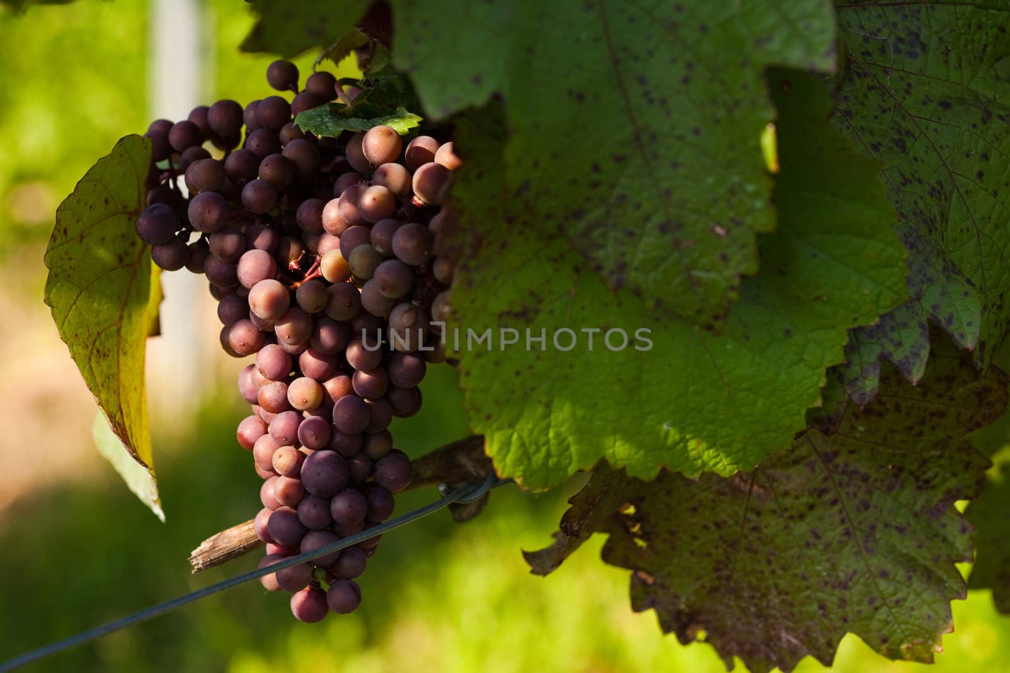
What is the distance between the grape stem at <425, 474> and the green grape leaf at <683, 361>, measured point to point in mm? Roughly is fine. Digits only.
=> 116
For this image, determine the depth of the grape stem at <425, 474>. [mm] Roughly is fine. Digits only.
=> 476
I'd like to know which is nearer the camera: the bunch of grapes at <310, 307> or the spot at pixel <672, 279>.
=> spot at pixel <672, 279>
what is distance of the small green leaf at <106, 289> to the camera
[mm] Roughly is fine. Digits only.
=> 470
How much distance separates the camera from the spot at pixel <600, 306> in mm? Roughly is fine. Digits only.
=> 395
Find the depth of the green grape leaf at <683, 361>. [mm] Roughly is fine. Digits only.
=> 401
